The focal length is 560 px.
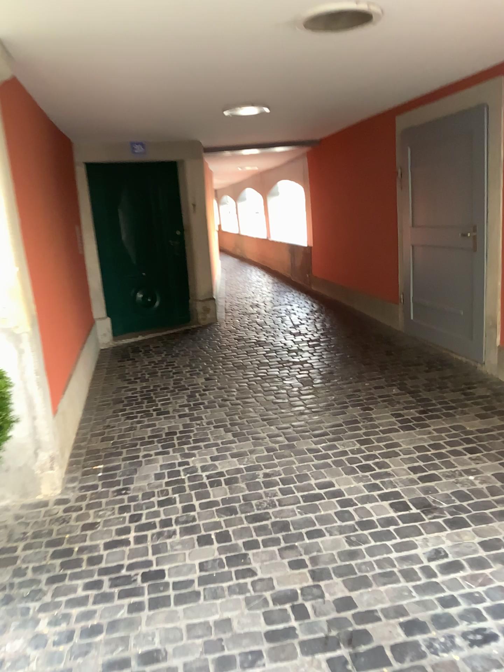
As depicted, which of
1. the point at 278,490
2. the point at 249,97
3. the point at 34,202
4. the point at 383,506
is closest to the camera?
the point at 383,506

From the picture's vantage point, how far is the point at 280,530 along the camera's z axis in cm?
244

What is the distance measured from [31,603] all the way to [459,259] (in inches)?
145

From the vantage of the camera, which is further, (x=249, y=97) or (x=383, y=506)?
(x=249, y=97)

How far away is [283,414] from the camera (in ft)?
12.3

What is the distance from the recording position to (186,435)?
3.50 m

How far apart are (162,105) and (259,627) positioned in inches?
135

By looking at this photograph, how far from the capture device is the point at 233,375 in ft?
15.1

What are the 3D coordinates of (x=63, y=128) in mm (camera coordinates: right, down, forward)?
(-1536, -1661, 4531)

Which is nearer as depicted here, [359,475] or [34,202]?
[359,475]

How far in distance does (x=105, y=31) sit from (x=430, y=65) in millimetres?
2178

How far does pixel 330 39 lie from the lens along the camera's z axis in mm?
2801

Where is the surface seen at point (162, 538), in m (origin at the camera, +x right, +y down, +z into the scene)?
(-0.39, 0.89, 2.45)

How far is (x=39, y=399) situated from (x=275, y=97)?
2.75 metres

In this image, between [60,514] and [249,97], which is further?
[249,97]

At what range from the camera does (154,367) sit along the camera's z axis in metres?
4.97

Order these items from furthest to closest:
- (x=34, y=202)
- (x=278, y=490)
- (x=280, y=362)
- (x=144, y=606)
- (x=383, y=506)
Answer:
(x=280, y=362)
(x=34, y=202)
(x=278, y=490)
(x=383, y=506)
(x=144, y=606)

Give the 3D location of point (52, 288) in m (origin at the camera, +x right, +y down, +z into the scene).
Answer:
(-1.28, -0.29, 3.57)

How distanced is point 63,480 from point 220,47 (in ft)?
7.80

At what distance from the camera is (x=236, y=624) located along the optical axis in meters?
1.92

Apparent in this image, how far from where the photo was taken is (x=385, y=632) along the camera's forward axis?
6.04 feet

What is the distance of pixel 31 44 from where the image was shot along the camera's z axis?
8.13ft

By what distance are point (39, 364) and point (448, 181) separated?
331cm
